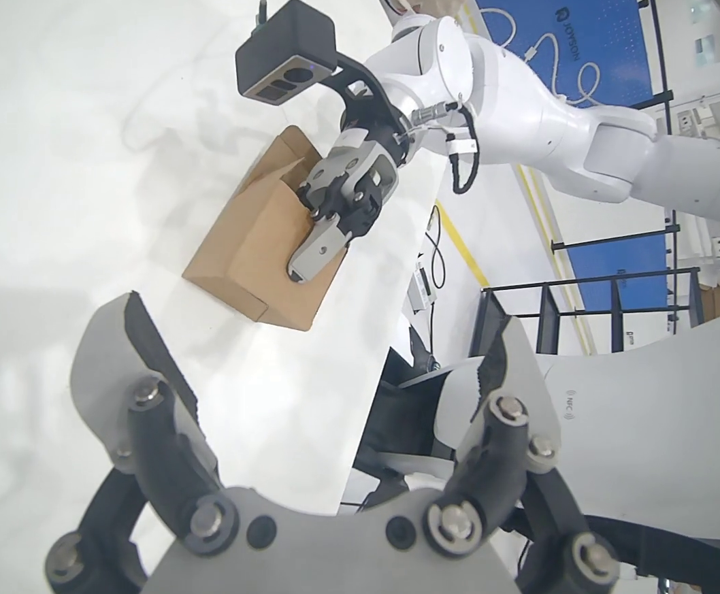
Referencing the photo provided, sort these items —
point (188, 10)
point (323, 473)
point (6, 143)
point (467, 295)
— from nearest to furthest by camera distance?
point (6, 143), point (188, 10), point (323, 473), point (467, 295)

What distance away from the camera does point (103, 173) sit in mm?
212

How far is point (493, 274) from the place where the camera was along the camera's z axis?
2510 millimetres

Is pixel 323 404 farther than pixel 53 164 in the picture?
Yes

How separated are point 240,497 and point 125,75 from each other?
12.05 inches

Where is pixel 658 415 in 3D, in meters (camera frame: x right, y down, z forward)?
(0.308, 0.122, 0.335)

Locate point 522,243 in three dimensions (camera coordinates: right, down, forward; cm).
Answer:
(149.8, -49.6, 310.0)

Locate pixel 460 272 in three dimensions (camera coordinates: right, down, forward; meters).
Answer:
(0.637, -0.155, 2.123)

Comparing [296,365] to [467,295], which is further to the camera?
[467,295]

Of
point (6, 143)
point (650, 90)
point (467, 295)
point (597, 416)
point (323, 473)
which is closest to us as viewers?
point (6, 143)

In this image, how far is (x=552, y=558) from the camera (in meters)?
0.066

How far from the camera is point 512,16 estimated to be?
98.35 inches

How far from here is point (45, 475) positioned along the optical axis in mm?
170

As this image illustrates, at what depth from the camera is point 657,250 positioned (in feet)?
9.892

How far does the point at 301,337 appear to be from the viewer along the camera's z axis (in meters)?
0.346

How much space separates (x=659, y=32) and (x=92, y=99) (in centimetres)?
356.1

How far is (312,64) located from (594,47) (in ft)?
11.050

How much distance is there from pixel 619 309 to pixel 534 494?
225.4 cm

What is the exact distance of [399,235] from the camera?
1.713ft

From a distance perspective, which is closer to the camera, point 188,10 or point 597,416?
point 188,10

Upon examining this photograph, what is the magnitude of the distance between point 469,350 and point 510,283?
970 mm

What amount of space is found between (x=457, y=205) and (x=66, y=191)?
2185mm

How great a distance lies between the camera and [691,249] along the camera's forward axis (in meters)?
3.075
